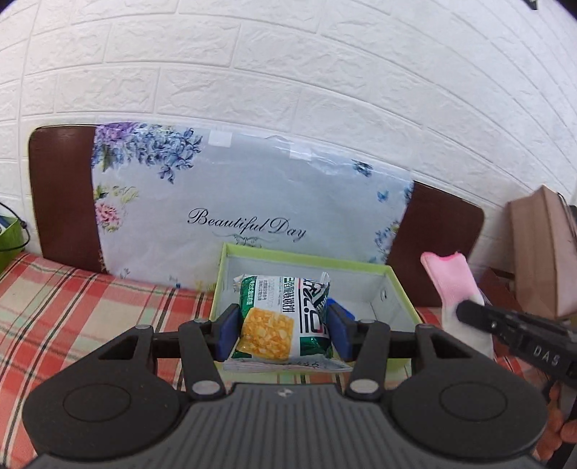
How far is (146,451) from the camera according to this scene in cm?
3.5

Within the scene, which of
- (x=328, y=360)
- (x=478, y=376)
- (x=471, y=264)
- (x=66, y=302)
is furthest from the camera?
(x=471, y=264)

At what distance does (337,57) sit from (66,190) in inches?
17.91

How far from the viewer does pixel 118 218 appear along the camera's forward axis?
1.154 ft

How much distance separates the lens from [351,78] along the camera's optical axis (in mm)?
313

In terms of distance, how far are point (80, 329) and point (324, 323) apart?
353mm

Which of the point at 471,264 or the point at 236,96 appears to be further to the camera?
the point at 471,264

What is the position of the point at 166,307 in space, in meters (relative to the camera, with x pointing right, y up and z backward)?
(-0.179, -0.097, -0.375)

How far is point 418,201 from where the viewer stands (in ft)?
1.30

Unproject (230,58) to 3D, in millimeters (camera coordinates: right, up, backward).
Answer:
(-70, 244, -287)

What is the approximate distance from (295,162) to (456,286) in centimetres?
24.9

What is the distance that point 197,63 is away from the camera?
0.930 ft

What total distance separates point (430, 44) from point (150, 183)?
47.4 centimetres

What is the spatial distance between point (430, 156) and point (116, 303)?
0.56 metres

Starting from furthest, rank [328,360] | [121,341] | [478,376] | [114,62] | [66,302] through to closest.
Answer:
[66,302], [114,62], [328,360], [121,341], [478,376]

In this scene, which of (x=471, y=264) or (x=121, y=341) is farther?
(x=471, y=264)

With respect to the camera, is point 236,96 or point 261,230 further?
point 261,230

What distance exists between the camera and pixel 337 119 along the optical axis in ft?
1.13

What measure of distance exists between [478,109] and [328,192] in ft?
1.07

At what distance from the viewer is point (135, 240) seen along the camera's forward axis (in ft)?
1.23

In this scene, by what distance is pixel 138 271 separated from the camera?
1.336 feet

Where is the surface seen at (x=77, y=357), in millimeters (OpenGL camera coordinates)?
(-269, -147, -249)

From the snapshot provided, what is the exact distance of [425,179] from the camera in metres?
0.40
